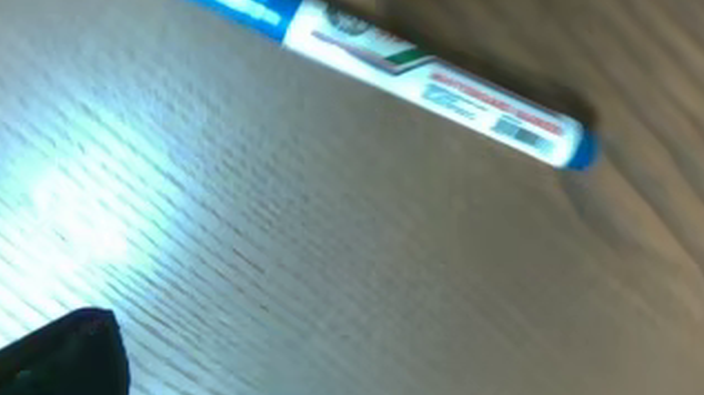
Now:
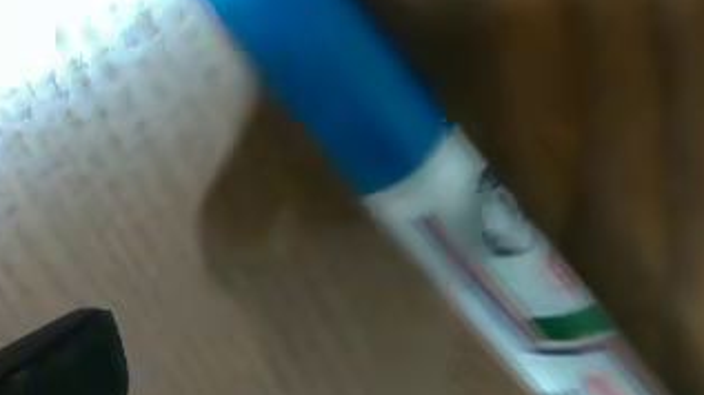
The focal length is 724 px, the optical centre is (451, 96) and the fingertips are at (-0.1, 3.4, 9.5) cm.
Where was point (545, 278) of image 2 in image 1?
[382, 39]
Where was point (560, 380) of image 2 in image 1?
[420, 83]
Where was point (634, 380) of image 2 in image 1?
[458, 74]
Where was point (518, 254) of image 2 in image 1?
[362, 32]
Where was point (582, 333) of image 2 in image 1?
[416, 58]
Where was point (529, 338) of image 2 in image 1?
[387, 69]
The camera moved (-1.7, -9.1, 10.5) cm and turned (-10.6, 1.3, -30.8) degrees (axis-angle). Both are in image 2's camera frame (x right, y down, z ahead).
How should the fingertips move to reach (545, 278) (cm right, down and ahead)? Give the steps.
Same point in image 1: (382, 39)
Lens distortion: small
Corrected for the turn = (382, 39) rotated by (10.6, -1.3, 30.8) degrees = (440, -126)
Parallax in y = -126 - 278 = -404 px
Pixels from centre = -126 - 96 = -222 px
Depth = (focal length · move down - pixels from centre · move ahead) / parallax = (724 · (-9.1) - (-222) · 10.5) / (-404) = (-6588.4 - (-2331)) / (-404) = -4257.4 / (-404) = 10.5 cm
Right of the camera = (x - centre x) · depth / focal length = (545 - 451) · 10.5 / 724 = 1.4 cm
Down from the camera = (y - centre y) · depth / focal length = (278 - 96) · 10.5 / 724 = 2.6 cm
Offset = (right, down, depth) - fingertips = (1.4, 2.6, 10.5) - (-0.1, 3.4, 9.5) = (1.5, -0.8, 1.0) cm
Is that point where the fingertips would close? maybe
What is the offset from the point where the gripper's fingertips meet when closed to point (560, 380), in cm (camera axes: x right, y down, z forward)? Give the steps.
Same point in image 1: (420, 83)
Lens distortion: small
Corrected for the turn = (420, 83) rotated by (10.6, -1.3, 30.8) degrees = (450, -66)
Parallax in y = -66 - 380 = -446 px
Pixels from centre = -66 - 96 = -162 px
Depth = (focal length · move down - pixels from centre · move ahead) / parallax = (724 · (-9.1) - (-162) · 10.5) / (-446) = (-6588.4 - (-1701)) / (-446) = -4887.4 / (-446) = 11.0 cm
Right of the camera = (x - centre x) · depth / focal length = (560 - 451) · 11.0 / 724 = 1.7 cm
Down from the camera = (y - centre y) · depth / focal length = (380 - 96) · 11.0 / 724 = 4.3 cm
Offset = (right, down, depth) - fingertips = (1.7, 4.3, 11.0) - (-0.1, 3.4, 9.5) = (1.8, 0.9, 1.5) cm
Is that point where the fingertips would close? maybe
